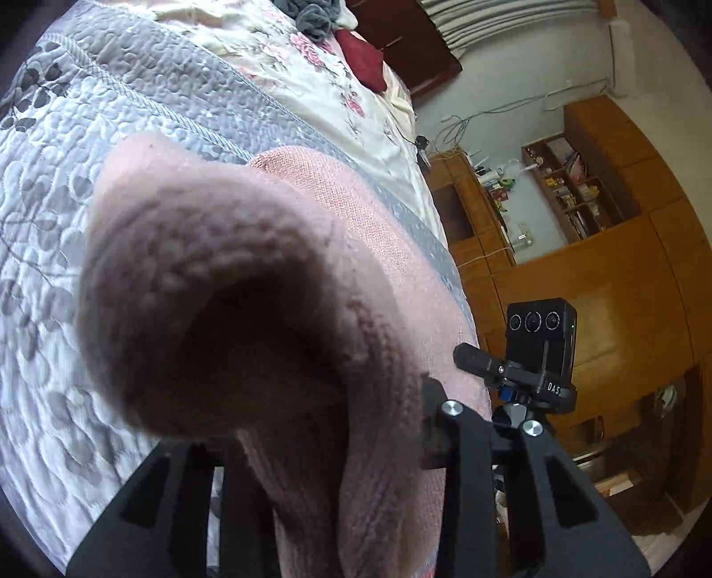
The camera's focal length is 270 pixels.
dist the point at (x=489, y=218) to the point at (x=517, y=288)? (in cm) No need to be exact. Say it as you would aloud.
Fifty-seven centimetres

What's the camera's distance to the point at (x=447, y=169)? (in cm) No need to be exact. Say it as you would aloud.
Two hundred nine centimetres

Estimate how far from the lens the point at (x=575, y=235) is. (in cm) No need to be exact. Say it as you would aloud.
One hundred seventy-one centimetres

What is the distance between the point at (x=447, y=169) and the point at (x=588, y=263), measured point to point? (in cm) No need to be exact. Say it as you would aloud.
One hundred thirty-eight centimetres

